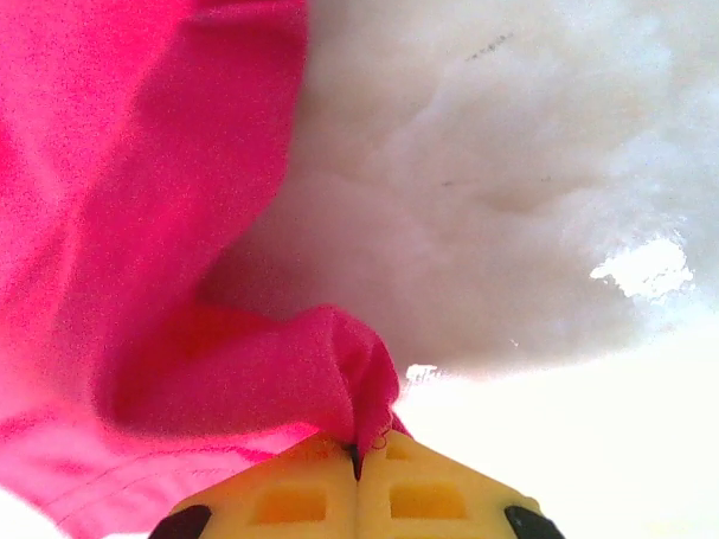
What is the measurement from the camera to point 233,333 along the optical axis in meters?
0.107

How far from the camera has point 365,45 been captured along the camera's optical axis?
8.7 cm

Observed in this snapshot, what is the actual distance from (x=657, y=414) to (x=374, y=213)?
7.4cm

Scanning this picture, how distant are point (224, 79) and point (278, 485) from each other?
0.074 metres

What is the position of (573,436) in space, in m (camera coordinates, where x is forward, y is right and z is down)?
(0.105, 0.049, 0.038)

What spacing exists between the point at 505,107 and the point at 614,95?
0.018m

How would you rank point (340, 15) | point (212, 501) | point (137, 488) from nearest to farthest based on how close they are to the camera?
point (212, 501)
point (340, 15)
point (137, 488)

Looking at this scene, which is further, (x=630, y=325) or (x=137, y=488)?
(x=137, y=488)

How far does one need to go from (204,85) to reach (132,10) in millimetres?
19

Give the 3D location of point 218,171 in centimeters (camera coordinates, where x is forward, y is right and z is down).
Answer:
(9.6, -2.9, -2.0)

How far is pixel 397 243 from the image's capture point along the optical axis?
9.9cm

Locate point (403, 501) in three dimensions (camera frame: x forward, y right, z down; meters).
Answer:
(0.071, 0.007, 0.036)

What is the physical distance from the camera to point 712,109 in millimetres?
79

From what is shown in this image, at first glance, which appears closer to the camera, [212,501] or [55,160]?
[212,501]

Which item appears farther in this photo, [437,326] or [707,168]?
[437,326]

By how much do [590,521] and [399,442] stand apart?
0.214ft

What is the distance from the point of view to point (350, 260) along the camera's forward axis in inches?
4.02

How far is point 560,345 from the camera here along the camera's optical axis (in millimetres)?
98

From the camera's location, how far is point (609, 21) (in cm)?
7.8

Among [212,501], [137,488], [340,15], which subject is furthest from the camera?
[137,488]

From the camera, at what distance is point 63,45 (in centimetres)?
9.4

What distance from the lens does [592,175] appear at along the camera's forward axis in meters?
0.086
